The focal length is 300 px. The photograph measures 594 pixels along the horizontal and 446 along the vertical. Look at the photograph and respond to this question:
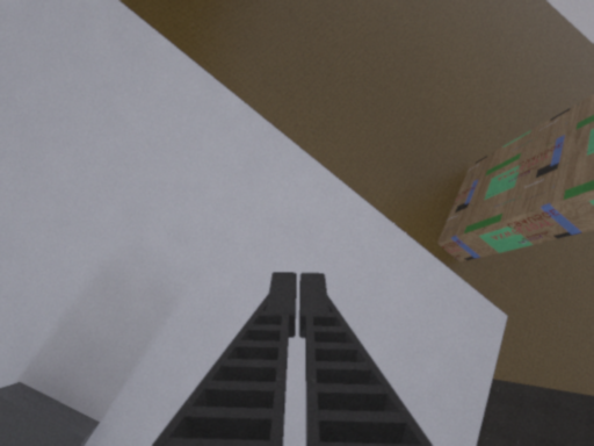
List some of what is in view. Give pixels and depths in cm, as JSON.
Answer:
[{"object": "block", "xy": [40, 419], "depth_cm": 17.5}]

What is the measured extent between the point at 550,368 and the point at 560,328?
23.4cm

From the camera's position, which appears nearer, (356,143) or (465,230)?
(465,230)

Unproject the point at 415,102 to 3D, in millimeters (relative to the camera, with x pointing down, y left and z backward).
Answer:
(-677, -671, -1668)

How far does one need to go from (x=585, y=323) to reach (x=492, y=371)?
181.2 cm

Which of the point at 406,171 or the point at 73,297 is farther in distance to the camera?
the point at 406,171

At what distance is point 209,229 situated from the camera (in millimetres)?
278

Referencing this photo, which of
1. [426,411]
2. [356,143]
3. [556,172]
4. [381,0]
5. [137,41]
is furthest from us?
[381,0]

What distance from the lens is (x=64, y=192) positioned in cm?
24.8

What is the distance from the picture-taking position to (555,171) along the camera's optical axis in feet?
3.40

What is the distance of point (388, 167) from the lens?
1.44 meters

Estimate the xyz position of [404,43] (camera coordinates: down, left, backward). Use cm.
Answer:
(-109.9, -65.8, -181.2)

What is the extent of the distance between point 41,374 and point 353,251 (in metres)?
0.28

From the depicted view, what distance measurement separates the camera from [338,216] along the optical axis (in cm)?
32.9

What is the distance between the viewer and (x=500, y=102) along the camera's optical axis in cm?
195.7

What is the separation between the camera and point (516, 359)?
1.33 metres

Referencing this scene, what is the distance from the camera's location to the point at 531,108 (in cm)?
206.6

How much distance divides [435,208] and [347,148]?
1.743 ft
